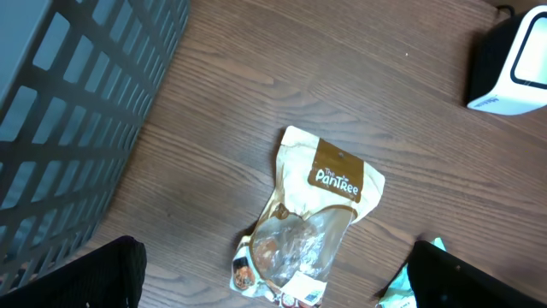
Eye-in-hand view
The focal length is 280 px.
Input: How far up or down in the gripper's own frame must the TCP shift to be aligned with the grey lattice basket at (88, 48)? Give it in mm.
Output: 57 millimeters up
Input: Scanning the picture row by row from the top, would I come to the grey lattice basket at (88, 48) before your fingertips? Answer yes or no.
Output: yes
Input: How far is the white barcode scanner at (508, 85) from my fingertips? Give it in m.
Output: 0.416 meters
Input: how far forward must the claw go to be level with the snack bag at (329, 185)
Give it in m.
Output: 0.211 meters
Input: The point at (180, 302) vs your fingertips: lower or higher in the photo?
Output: lower
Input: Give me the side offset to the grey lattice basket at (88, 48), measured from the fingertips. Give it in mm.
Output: 110 millimeters left
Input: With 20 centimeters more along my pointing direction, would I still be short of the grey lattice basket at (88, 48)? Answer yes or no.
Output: no
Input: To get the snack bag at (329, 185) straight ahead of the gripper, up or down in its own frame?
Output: down
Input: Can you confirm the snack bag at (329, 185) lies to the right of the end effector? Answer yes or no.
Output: yes
